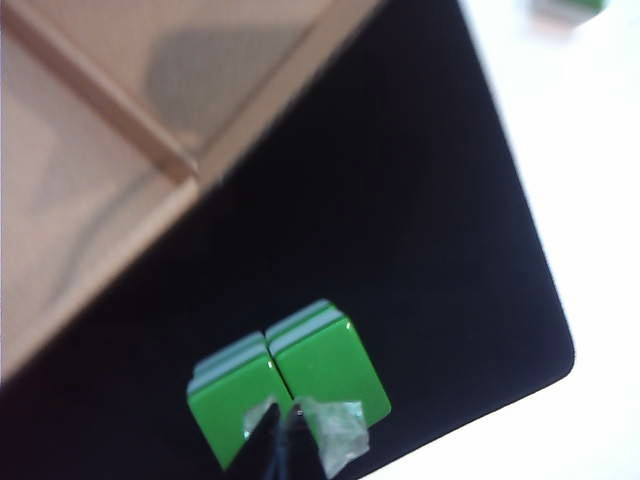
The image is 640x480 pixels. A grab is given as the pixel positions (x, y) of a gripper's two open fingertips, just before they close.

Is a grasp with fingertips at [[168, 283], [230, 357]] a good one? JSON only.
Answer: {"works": false, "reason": "misses"}

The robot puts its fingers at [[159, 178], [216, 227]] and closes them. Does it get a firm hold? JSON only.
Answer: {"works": true}

